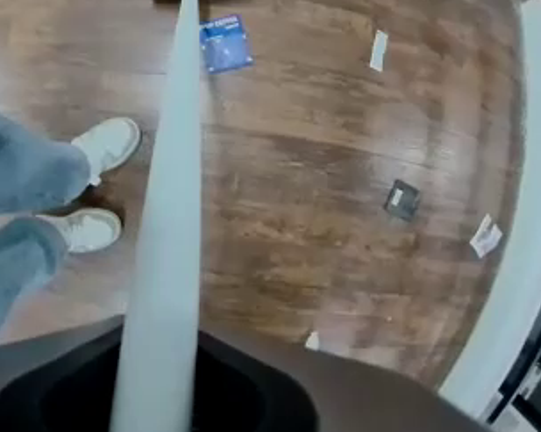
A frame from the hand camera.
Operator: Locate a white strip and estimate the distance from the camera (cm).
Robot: (379, 50), 60.8 centimeters
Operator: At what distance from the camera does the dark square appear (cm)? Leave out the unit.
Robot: 70.0
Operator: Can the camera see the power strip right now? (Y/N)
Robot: N.
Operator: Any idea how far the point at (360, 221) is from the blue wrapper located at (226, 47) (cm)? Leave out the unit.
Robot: 50.9
